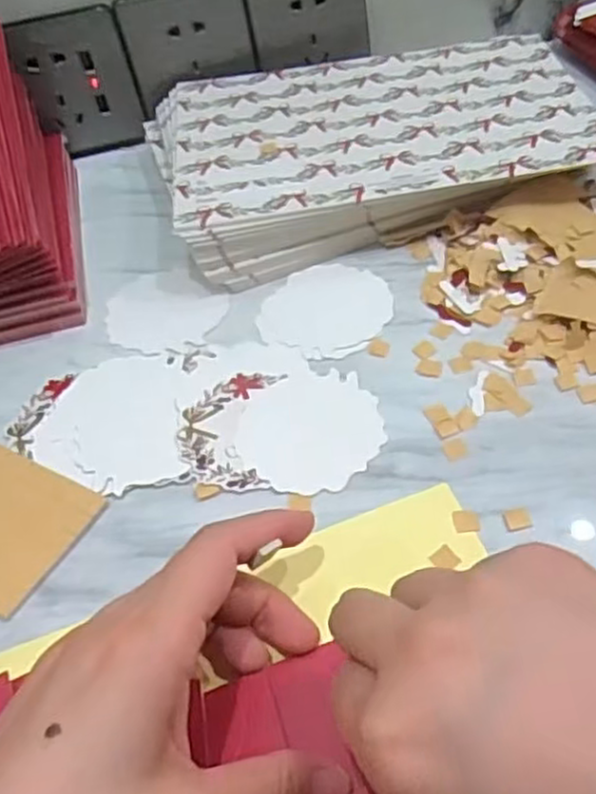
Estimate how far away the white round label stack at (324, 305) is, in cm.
40.0
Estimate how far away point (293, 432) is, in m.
0.341
